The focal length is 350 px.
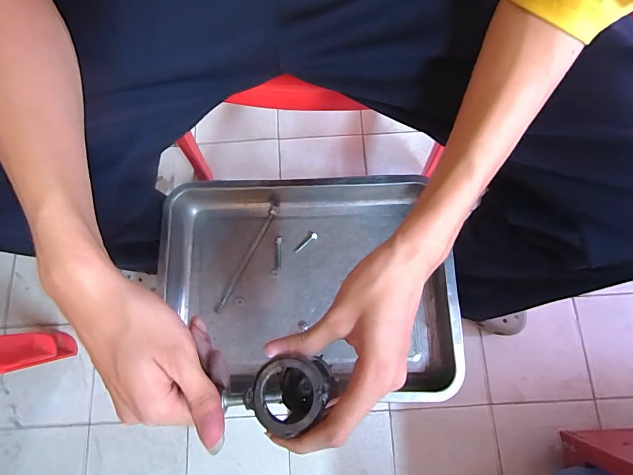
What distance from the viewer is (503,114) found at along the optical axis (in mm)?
239

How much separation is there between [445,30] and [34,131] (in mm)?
320

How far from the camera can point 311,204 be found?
53.6 centimetres

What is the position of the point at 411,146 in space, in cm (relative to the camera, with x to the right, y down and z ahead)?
(22.5, -21.5, 83.8)

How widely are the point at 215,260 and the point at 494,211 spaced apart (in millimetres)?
372

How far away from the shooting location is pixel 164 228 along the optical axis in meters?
0.488

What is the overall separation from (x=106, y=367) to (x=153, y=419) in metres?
0.043

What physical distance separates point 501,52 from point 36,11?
13.01 inches

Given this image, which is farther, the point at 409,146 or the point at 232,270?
the point at 409,146

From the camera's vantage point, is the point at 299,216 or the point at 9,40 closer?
the point at 9,40

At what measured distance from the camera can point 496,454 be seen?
2.263 ft

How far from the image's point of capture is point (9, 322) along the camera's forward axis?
76.4 cm

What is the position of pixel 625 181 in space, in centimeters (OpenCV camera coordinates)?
(21.3, -3.9, 24.4)

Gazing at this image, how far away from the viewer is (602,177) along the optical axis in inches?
9.83

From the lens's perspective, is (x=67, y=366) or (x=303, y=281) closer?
(x=303, y=281)

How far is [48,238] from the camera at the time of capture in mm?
216

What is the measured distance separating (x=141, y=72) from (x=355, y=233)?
1.104 ft

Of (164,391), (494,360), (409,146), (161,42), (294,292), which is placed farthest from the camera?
(409,146)

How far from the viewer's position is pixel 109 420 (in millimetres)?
717

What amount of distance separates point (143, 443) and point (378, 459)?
46.7 centimetres

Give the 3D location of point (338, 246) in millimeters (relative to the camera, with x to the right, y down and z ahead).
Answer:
(32, 13, 529)

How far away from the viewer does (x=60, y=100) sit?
0.251 meters

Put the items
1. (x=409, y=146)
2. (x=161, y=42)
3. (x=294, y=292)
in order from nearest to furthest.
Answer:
(x=161, y=42), (x=294, y=292), (x=409, y=146)
